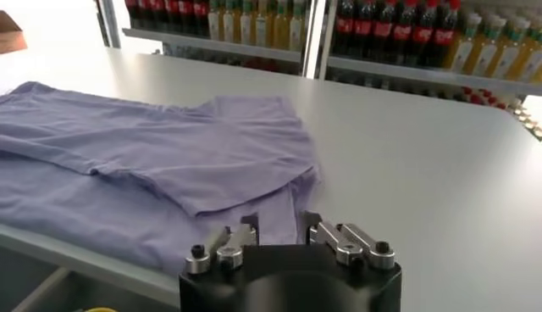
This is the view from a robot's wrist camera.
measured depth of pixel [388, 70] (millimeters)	1085
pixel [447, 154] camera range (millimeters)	454
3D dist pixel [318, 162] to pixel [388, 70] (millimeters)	846
